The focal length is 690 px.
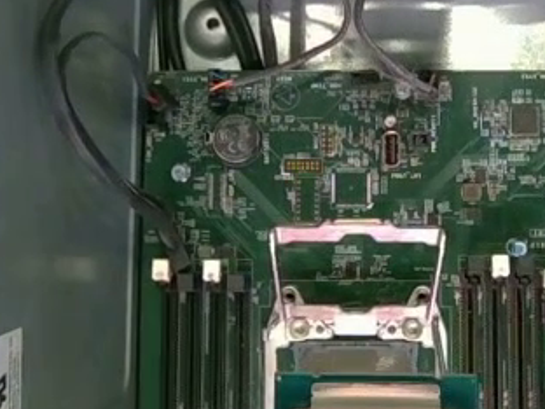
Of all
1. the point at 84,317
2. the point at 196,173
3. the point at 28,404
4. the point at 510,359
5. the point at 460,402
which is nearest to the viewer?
the point at 460,402

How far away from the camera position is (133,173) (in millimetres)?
296

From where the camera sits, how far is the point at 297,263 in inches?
11.57

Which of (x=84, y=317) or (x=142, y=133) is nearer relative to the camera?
(x=84, y=317)

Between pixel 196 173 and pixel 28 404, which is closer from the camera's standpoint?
pixel 28 404

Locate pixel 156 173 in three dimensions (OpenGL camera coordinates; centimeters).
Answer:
(-4.9, 1.3, -30.2)

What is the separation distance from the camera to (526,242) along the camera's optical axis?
0.283 meters

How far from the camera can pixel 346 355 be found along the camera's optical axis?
0.287 metres

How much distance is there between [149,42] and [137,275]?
10.4 centimetres

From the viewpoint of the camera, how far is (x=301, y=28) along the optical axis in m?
0.312

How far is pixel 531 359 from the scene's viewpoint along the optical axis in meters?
0.277

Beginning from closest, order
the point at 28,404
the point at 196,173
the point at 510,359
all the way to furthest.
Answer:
the point at 28,404 → the point at 510,359 → the point at 196,173

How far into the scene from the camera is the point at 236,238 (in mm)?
297

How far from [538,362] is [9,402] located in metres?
0.197

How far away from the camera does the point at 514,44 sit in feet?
0.984

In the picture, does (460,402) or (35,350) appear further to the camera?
(35,350)

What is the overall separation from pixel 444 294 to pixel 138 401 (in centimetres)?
13.6

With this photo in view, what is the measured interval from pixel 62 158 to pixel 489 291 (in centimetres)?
17.2

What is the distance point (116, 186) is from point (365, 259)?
0.378ft

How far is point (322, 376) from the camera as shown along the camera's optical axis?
155mm

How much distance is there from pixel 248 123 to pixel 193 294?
75mm

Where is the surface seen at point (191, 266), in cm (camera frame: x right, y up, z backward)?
(-3.2, -2.4, -28.1)

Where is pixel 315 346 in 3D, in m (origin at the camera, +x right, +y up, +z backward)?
(0.018, -0.059, -0.289)
